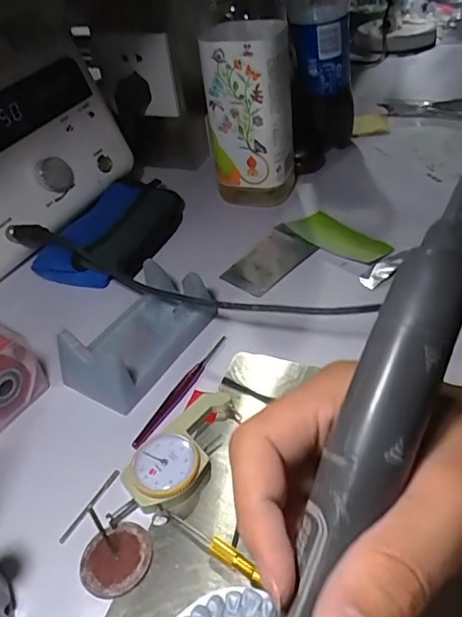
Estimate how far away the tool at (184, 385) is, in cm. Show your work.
Opposite edges: (225, 337), (132, 447)
True span across the view: about 9.4 cm
Apparent span = sqrt((225 - 132)^2 + (447 - 337)^2) = 144 px
Focal length: about 510 px
Depth = focal length * true span / apparent span = 510 * 9.4 / 144 = 33.3 cm
